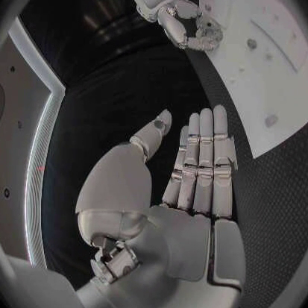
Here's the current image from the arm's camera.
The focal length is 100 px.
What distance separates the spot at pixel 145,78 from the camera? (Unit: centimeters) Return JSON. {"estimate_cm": 101.8}
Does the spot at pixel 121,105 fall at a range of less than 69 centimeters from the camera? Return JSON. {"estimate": false}
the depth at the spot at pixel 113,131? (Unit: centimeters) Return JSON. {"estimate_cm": 84.5}
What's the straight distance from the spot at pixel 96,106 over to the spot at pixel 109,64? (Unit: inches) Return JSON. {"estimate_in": 31.8}
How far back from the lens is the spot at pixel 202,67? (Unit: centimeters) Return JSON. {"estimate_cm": 33.9}
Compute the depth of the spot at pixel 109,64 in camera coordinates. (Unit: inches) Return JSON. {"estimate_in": 52.8}
